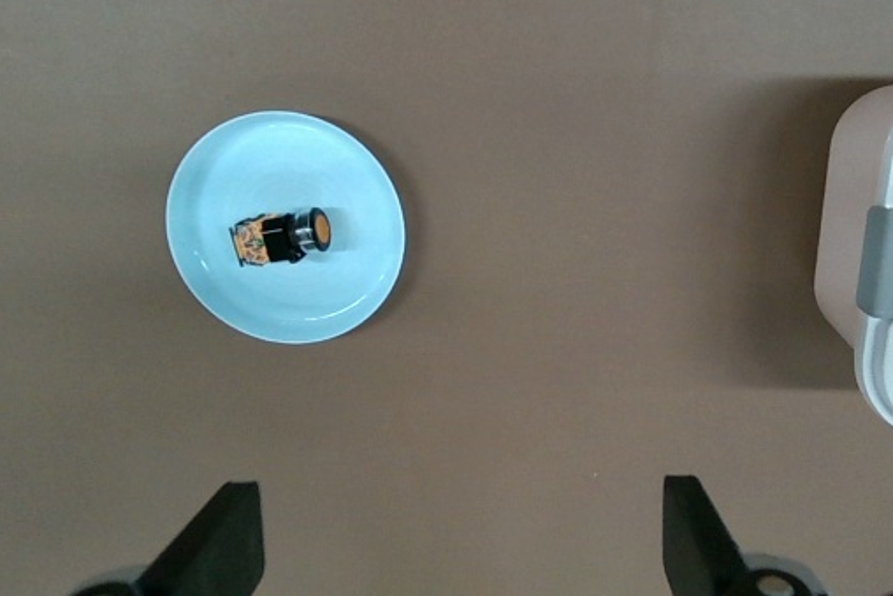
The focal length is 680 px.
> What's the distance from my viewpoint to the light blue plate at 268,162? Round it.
approximately 53 centimetres
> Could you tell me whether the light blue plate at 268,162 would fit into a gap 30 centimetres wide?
yes
